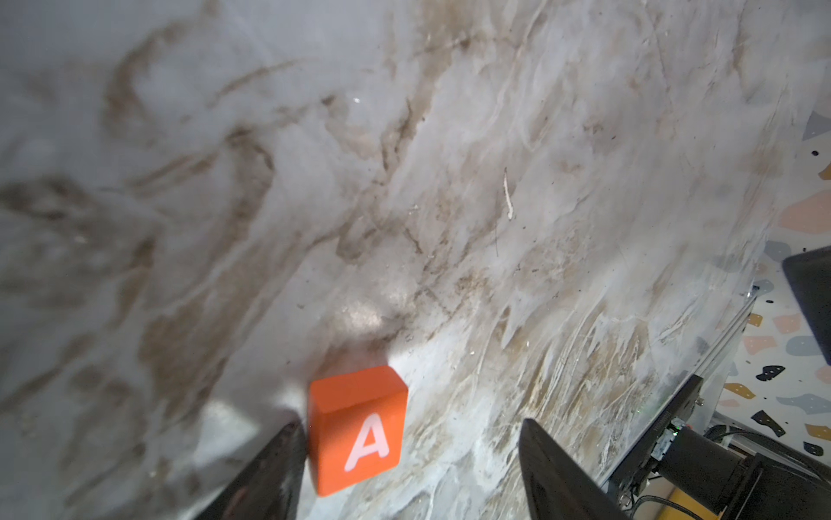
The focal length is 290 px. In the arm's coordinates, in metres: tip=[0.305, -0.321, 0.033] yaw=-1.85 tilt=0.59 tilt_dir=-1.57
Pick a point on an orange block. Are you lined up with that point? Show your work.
Orange block: at (356, 403)
Going straight down, the gripper lands at: (403, 423)
Gap right in the image ≈ -0.016 m
Gap up in the image ≈ 0.014 m
Image right, in the arm's axes = (cos(yaw), sin(yaw)) = (cos(-1.85), sin(-1.85)) = (-0.276, -0.961)
Image up, in the arm's axes = (-sin(yaw), cos(yaw)) = (0.961, -0.276)
Move = gap right × image right + gap up × image up = -0.016 × (-0.276, -0.961) + 0.014 × (0.961, -0.276) = (0.018, 0.012) m
Goal = tip + move = (0.305, -0.321) + (0.018, 0.012) = (0.323, -0.309) m
Distance to move = √(0.018² + 0.012²) = 0.022 m
Lined up (within 0.02 m)? 0.022 ≥ 0.02, so no
